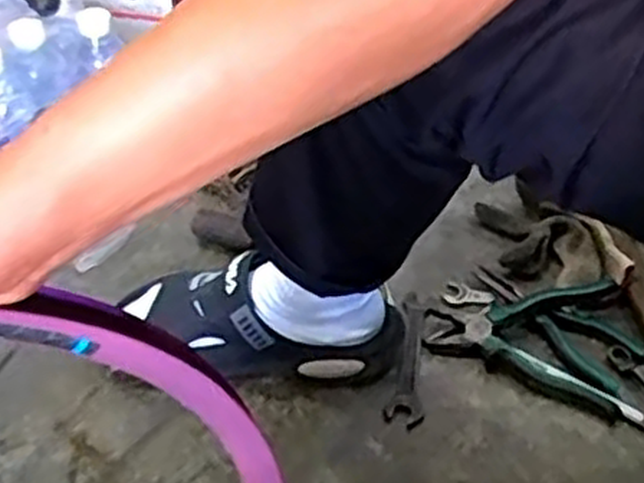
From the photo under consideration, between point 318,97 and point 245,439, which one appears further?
point 245,439

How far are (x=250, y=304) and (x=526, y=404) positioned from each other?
265mm

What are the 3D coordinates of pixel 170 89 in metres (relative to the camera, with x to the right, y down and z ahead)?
(-0.054, -0.055, 0.309)

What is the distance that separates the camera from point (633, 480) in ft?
2.315

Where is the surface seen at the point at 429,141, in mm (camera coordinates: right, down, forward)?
(54, -51, 425)

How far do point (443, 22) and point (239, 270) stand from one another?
47.1 centimetres

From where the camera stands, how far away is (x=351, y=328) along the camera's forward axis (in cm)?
75.2

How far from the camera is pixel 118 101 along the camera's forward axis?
1.012 feet

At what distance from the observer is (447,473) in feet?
2.372

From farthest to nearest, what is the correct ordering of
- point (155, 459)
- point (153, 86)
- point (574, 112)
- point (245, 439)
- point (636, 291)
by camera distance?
point (636, 291)
point (155, 459)
point (245, 439)
point (574, 112)
point (153, 86)

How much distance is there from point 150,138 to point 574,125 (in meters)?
0.190

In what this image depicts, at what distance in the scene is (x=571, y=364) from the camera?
79.5 centimetres

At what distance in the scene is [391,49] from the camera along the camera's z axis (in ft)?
1.036

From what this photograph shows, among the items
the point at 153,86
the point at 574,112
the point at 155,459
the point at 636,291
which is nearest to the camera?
the point at 153,86

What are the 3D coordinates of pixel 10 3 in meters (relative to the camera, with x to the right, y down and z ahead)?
(-0.320, -0.247, 0.903)

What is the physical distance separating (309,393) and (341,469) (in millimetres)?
84

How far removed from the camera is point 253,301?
0.744 m

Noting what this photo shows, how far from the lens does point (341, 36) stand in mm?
306

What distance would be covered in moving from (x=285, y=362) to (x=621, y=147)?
0.462 m

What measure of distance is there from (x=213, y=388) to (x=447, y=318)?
47.2cm

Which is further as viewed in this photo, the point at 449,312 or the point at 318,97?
the point at 449,312

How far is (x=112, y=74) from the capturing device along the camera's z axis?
1.010ft

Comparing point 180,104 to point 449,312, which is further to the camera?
point 449,312
